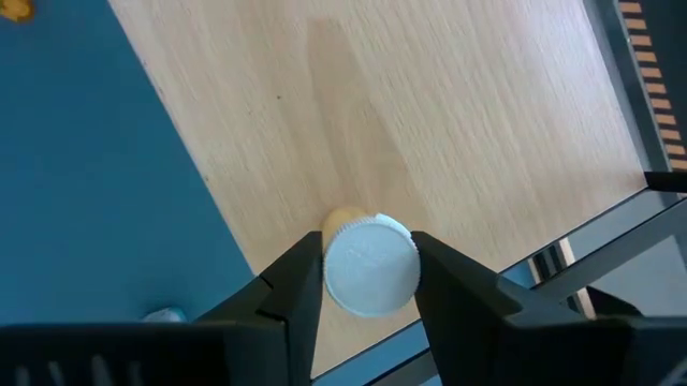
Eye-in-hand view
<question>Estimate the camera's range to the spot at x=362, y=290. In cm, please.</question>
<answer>Estimated at 9.1 cm.</answer>
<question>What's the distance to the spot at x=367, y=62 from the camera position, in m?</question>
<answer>About 0.154 m from the camera.</answer>
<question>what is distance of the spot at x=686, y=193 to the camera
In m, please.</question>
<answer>It's 0.154 m away.</answer>
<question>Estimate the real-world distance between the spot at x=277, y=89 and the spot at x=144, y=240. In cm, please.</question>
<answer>roughly 20.2 cm</answer>
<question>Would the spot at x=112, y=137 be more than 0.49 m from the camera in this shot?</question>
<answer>No.</answer>
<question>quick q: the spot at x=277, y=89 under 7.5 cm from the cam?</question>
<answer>No.</answer>
